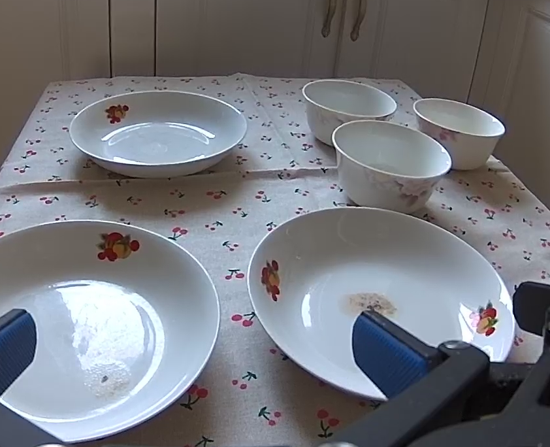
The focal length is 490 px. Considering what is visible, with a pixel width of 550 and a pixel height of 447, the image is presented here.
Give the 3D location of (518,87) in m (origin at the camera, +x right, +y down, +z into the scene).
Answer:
(0.554, -0.289, 0.958)

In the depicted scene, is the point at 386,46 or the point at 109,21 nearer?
the point at 109,21

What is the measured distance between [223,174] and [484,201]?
0.888 feet

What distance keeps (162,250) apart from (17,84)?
732mm

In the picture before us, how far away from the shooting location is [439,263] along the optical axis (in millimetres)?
356

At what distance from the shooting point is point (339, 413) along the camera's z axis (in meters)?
0.26

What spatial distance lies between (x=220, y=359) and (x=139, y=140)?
0.990 feet

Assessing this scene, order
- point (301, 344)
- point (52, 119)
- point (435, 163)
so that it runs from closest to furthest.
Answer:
point (301, 344) < point (435, 163) < point (52, 119)

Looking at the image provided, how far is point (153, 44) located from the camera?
87.4 cm

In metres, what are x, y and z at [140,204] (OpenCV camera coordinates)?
(-0.117, -0.016, 0.411)

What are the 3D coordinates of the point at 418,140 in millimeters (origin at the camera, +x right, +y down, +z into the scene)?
(143, -79, 463)

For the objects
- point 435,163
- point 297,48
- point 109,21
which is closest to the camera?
point 435,163

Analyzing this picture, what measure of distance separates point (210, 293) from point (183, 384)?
2.67 inches

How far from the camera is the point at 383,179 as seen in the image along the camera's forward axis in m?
0.39

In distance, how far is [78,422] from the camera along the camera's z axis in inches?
8.91

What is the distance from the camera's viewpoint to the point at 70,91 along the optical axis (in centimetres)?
61.1

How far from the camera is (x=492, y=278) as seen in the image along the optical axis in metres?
0.33

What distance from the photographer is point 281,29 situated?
92.7cm

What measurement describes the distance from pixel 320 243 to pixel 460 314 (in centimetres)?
11.6

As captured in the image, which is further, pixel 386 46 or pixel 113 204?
pixel 386 46

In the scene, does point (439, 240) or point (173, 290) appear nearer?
point (173, 290)

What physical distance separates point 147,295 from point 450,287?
0.709 feet

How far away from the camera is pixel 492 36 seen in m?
1.01
